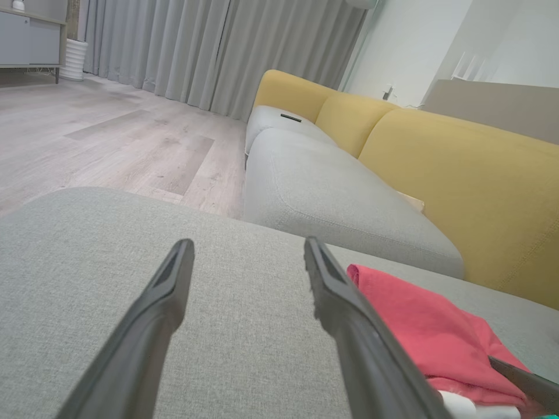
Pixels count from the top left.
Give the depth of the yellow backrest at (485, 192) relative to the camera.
0.866 meters
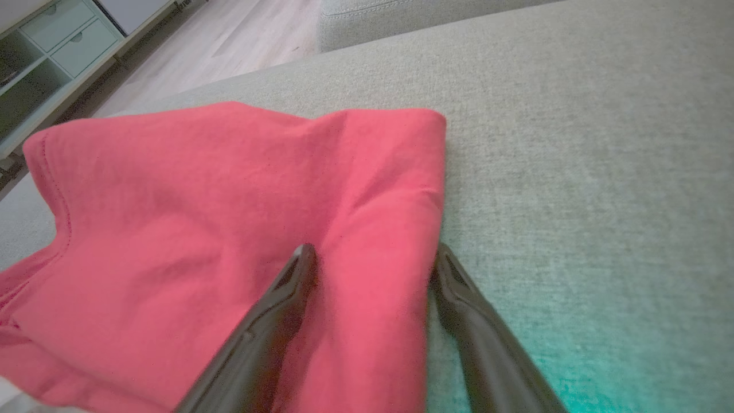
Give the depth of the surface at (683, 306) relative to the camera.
0.064 meters
